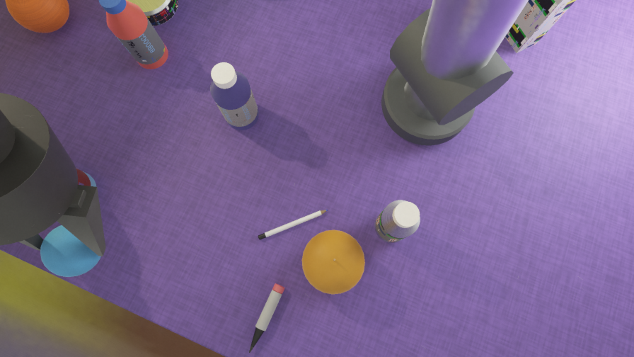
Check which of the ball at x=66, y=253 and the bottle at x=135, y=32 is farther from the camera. the bottle
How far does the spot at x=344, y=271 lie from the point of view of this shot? about 48.6 centimeters
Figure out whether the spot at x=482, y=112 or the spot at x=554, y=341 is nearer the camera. the spot at x=554, y=341
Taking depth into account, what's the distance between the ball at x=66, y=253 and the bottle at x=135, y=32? about 34.5 centimeters
